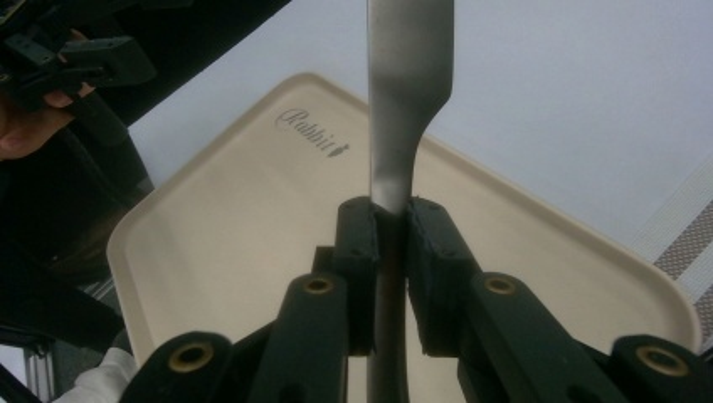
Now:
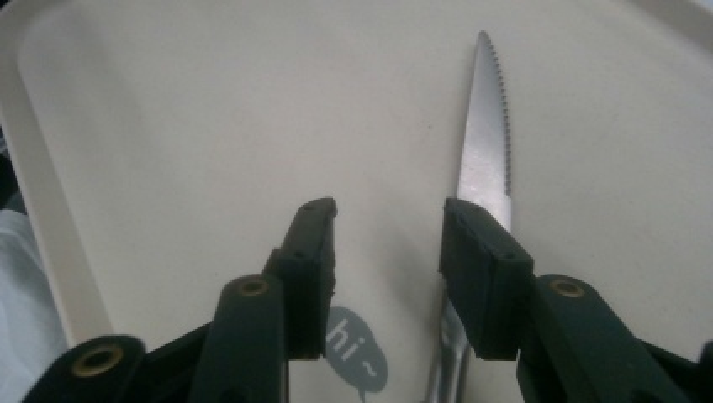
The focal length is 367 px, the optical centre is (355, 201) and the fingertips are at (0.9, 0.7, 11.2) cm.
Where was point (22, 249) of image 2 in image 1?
[122, 375]
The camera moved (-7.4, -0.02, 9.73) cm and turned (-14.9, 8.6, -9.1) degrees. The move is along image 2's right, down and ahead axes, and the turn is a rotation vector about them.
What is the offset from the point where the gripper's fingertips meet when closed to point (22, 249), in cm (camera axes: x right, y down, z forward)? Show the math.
Match in image 1: (122, 375)
Lens distortion: small, but the point shifts too little to triangulate reliably
Estimated depth ≈ 22.0 cm
Right of the camera ≈ -20.2 cm
Down from the camera ≈ 2.9 cm
From the fingertips = (right, down, depth) - fingertips = (-20.2, 2.9, 22.0) - (0.9, 0.7, 11.2) = (-21.1, 2.2, 10.8) cm
Between the fingers? no
